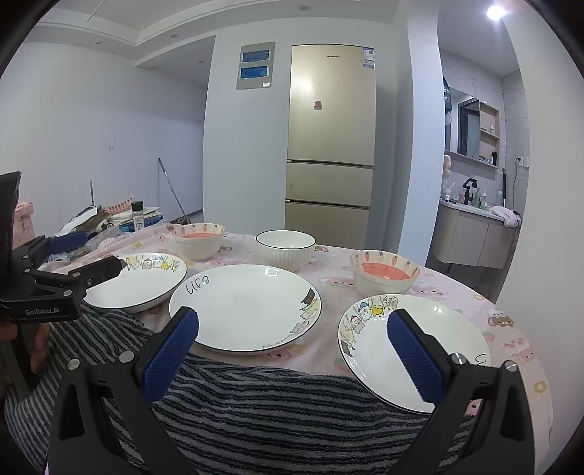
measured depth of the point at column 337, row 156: 1.21 m
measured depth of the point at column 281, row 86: 1.56 m
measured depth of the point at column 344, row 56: 0.98 m
